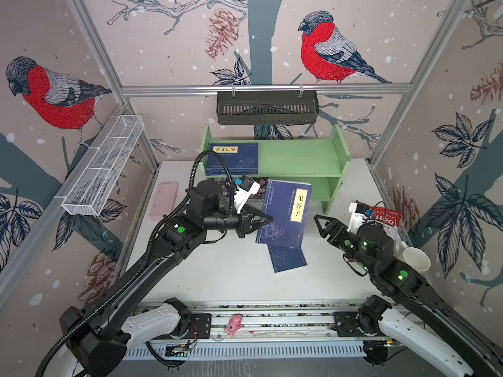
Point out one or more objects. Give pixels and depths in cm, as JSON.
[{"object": "aluminium mounting rail", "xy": [308, 322], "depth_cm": 76.2}, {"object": "black hanging wire basket", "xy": [234, 107], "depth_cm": 94.9}, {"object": "pink pig toy", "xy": [235, 324], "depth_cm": 73.3}]
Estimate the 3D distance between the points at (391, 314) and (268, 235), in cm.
40.1
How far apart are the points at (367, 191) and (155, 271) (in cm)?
100.5
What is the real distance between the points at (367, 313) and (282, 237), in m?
0.327
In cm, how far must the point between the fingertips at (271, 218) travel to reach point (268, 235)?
4.7
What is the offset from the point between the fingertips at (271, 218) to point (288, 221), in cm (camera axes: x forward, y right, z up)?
0.4, 4.8, -0.9
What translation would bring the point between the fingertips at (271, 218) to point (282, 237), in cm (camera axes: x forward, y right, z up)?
1.0, 3.3, -5.4
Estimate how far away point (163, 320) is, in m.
0.579
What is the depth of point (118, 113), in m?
0.918
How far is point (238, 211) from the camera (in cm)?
56.9
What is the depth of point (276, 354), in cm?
70.1
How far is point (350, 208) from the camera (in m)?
0.666
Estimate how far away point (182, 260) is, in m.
0.500
